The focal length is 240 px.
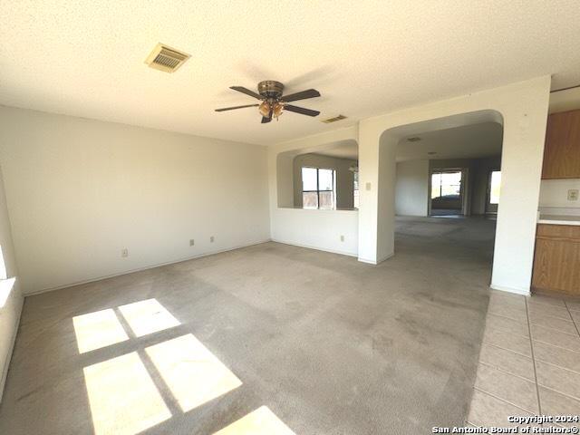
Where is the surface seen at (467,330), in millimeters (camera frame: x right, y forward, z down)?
(1586, 2143, 1010)

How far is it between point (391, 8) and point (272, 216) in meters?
4.88

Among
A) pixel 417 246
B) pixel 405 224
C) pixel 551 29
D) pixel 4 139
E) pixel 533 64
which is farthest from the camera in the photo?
pixel 405 224

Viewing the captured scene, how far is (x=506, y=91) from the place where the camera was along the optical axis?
2.66 m

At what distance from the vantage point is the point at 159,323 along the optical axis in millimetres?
2379

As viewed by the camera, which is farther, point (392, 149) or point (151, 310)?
point (392, 149)

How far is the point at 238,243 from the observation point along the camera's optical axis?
5461 millimetres

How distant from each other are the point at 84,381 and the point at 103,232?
2565 mm

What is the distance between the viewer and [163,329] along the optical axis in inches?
89.9

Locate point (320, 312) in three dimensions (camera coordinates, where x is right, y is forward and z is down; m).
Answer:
(0.32, 2.53, 1.00)

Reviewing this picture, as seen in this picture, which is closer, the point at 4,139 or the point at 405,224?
the point at 4,139

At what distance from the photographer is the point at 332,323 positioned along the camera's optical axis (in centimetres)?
230

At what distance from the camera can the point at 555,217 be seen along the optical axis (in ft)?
9.38

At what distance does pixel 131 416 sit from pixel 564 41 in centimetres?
397

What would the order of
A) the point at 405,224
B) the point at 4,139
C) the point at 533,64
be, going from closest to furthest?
the point at 533,64
the point at 4,139
the point at 405,224

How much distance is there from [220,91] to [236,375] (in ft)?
8.76

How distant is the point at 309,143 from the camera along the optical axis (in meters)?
5.01

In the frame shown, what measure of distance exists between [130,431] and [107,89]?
9.69 ft

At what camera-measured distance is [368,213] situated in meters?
3.99

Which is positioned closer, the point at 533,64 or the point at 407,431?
the point at 407,431

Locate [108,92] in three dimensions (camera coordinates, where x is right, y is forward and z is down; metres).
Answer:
(-1.96, 2.58, -1.34)

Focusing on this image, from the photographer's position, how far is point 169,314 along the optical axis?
2553 mm

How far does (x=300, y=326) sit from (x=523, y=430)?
4.98 feet
